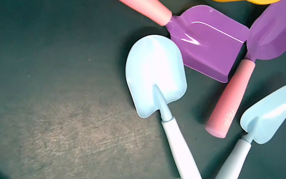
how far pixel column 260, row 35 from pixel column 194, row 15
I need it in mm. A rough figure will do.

111 millimeters

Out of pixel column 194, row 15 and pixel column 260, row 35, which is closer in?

pixel column 194, row 15

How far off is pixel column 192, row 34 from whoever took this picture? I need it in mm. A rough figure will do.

253 millimeters

